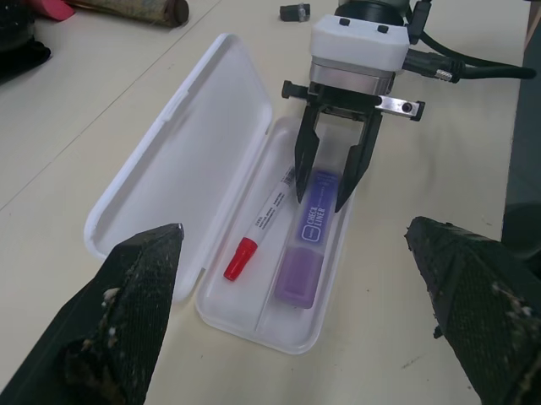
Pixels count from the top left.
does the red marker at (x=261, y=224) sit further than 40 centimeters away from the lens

No

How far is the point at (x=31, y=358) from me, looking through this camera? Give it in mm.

55 millimeters.

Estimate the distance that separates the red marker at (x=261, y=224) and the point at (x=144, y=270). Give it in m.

It comes to 0.179 meters.

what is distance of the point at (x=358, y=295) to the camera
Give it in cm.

I'd estimate 23.4 centimeters.

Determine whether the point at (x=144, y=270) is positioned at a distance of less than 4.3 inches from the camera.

Yes

